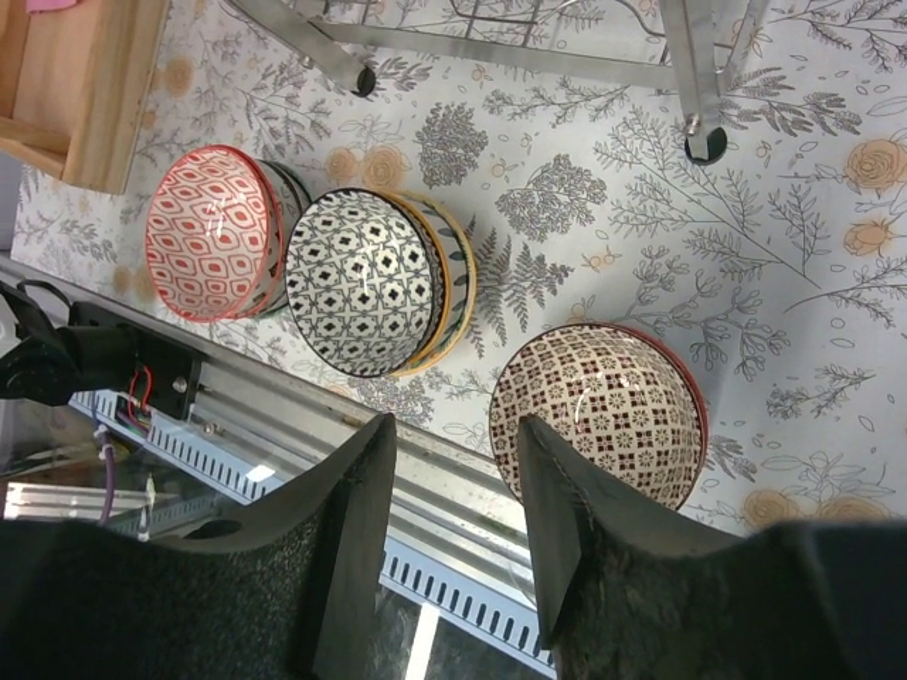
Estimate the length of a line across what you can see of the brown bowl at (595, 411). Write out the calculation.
Physical span ≈ 11.6 cm
Edges: (489, 409), (707, 419)
Span in pixels = √((707 − 489)² + (419 − 409)²) = 218 px
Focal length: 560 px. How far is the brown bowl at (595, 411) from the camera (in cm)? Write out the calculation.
Depth = focal length × physical span / span in pixels = 560 × 11.6 / 218 = 29.8 cm
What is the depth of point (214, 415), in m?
0.521
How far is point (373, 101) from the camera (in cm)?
43.5
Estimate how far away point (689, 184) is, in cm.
33.9
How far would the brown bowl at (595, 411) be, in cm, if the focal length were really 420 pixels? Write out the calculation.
Depth = focal length × physical span / span in pixels = 420 × 11.6 / 218 = 22.3 cm
